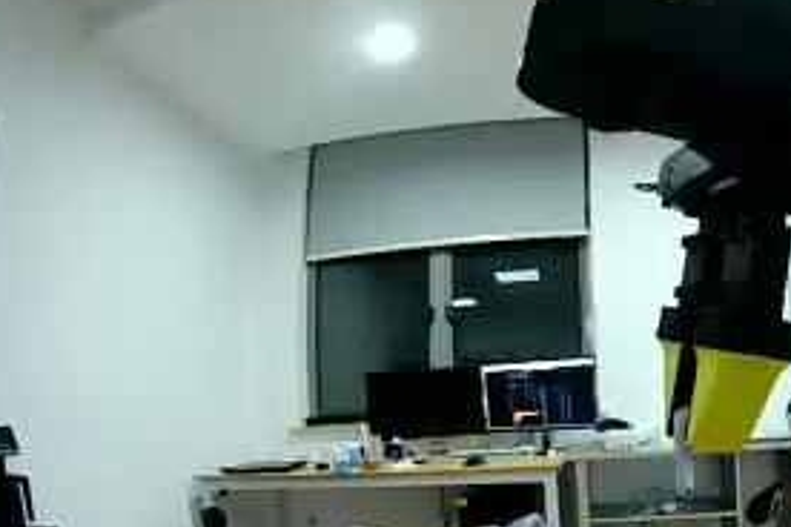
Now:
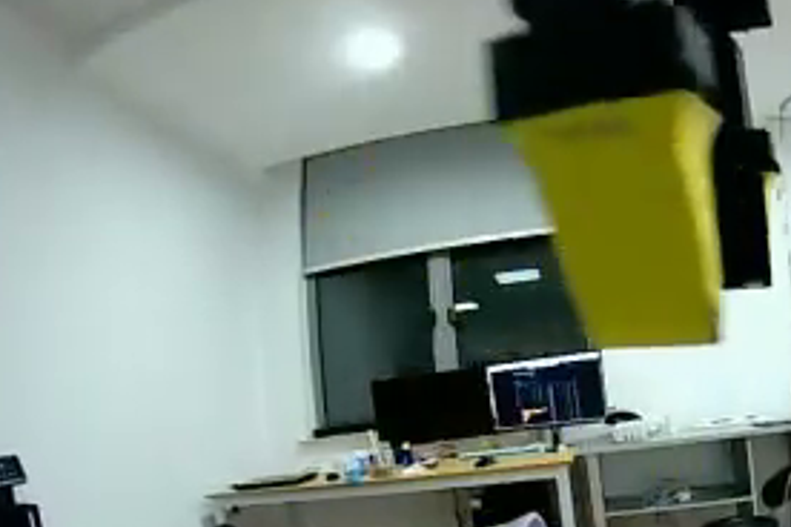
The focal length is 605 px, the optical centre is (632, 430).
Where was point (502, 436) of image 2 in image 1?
[493, 436]
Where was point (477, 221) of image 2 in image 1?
[481, 220]
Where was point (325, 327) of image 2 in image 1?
[323, 317]
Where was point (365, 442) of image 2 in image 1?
[356, 434]
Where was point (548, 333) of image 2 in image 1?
[544, 336]
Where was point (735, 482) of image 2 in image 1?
[720, 496]
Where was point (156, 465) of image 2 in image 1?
[147, 444]
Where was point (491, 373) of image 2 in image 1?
[485, 373]
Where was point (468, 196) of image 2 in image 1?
[474, 194]
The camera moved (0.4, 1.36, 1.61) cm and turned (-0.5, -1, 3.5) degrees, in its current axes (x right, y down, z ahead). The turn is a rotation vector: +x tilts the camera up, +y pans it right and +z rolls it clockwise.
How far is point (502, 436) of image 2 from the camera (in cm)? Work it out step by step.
In image 1: (493, 436)
Lens distortion: small
With the camera's turn undone = (493, 436) rotated by (0.5, 1, -3.5) degrees = (505, 439)
Parallax in x = 505 - 502 = 3 px, too small to triangulate
Estimated depth ≈ 266.6 cm
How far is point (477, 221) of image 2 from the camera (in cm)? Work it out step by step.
In image 1: (481, 220)
Lens distortion: too large to triangulate
Estimated depth ≈ 287.2 cm
